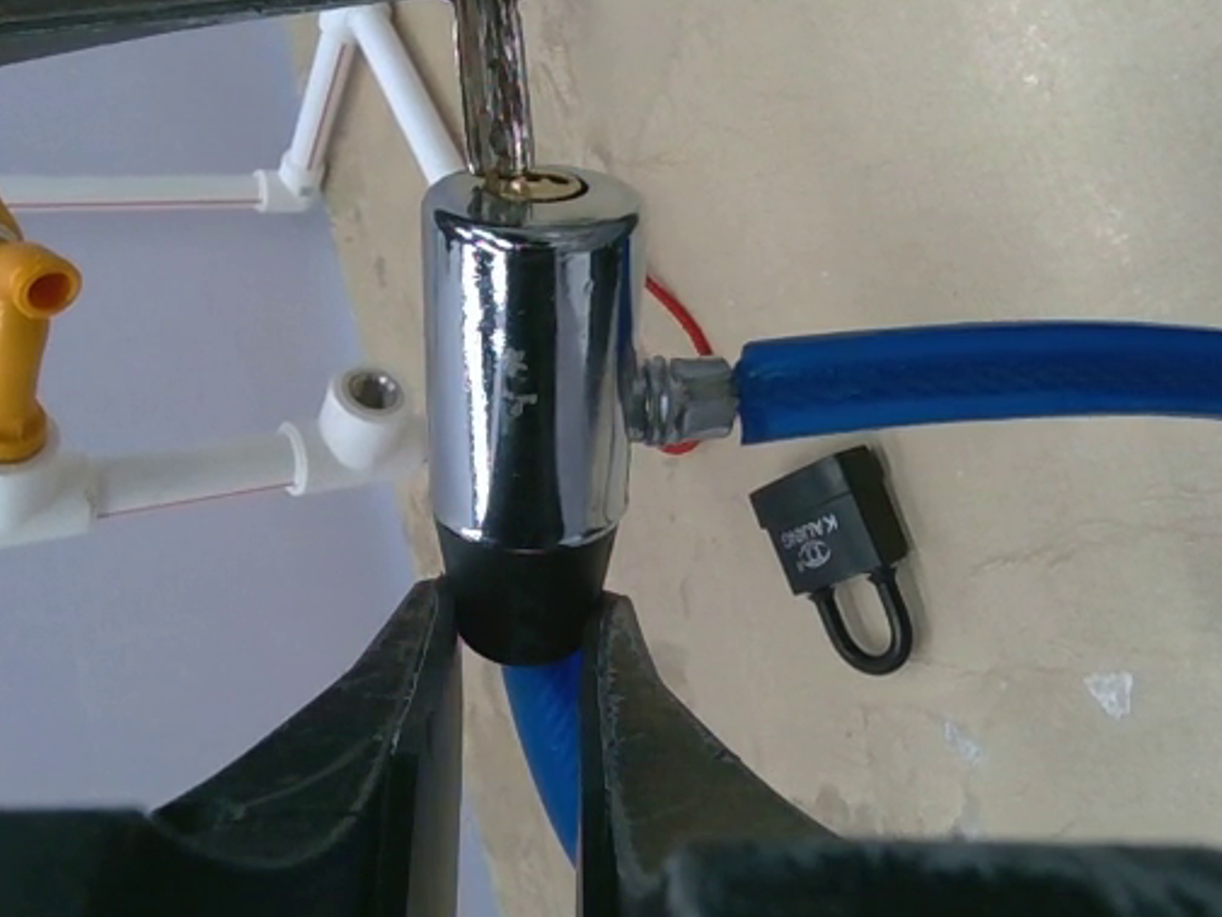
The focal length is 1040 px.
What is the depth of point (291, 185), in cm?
82.8
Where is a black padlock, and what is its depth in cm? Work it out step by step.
Location: (826, 511)
Endpoints: (808, 465), (897, 666)
Span in pixels = sqrt((897 - 808)^2 + (666 - 465)^2) = 220 px
Real span: about 8.6 cm
Depth = focal length * real span / span in pixels = 1040 * 8.6 / 220 = 40.7 cm
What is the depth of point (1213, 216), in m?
0.306
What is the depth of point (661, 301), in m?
0.513
